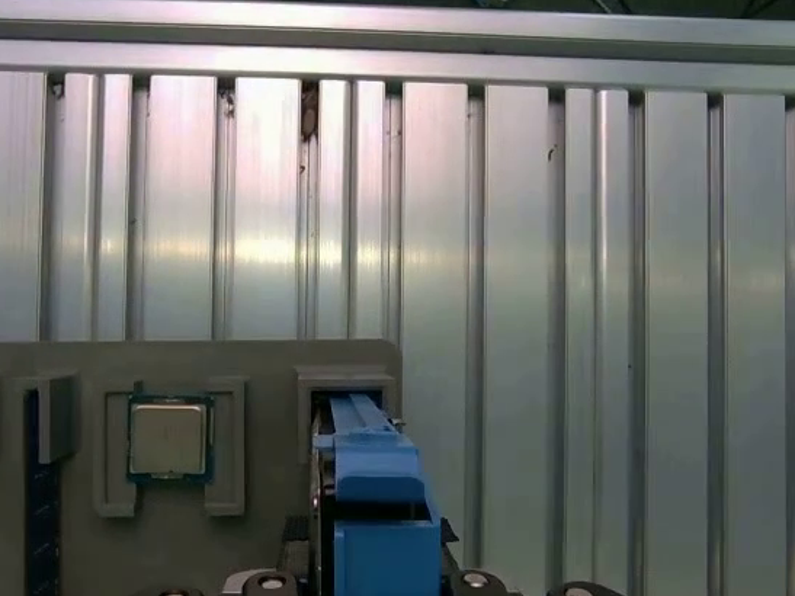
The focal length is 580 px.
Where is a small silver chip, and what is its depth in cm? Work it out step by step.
Position in the image: (167, 432)
Edges: (130, 440), (207, 440)
Apparent span = 207 - 130 = 77 px
Actual span ≈ 3.3 cm
Depth = focal length * actual span / apparent span = 580 * 3.3 / 77 = 24.9 cm
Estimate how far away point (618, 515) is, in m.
0.28
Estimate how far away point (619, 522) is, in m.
0.28
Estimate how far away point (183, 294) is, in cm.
27.0
